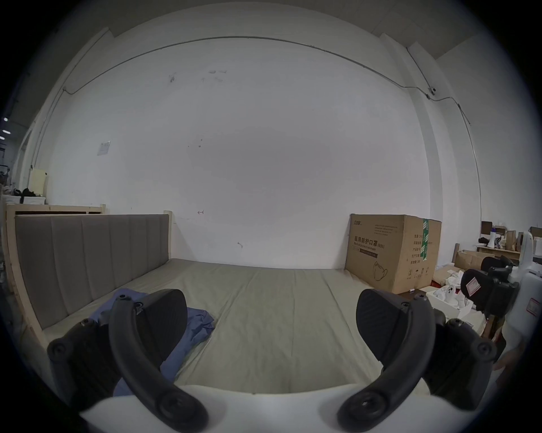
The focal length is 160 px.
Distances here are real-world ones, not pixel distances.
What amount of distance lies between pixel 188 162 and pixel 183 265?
81.0 cm

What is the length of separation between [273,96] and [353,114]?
81.8 cm

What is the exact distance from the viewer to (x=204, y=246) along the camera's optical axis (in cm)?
117.9

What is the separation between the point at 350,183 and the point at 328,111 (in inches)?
29.13

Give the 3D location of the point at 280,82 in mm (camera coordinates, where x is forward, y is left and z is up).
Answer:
(1211, -93, 1324)

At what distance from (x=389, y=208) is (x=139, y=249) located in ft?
6.765

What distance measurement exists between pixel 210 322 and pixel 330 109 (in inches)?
71.46

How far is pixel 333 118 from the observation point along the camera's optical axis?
1268 millimetres

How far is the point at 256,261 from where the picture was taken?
1.224 meters

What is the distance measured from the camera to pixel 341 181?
1.285m

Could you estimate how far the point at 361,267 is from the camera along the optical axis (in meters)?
1.071

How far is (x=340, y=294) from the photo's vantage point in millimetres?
792

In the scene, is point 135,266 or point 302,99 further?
point 302,99

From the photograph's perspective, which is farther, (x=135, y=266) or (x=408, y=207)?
(x=408, y=207)

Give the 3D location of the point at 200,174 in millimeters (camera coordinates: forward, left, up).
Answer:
(1164, 564, 338)

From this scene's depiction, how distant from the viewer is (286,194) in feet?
4.067

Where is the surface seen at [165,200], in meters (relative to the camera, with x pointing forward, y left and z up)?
(1.135, 0.869, 0.138)

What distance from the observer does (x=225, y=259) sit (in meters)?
1.198

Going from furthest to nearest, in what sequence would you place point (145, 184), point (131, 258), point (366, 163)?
point (366, 163)
point (145, 184)
point (131, 258)

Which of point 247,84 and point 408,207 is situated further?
point 408,207

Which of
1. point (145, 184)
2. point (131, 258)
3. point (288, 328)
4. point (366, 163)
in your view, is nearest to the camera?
point (288, 328)

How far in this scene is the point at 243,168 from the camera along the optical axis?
1.200 metres

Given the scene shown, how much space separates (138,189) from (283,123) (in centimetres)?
141.4
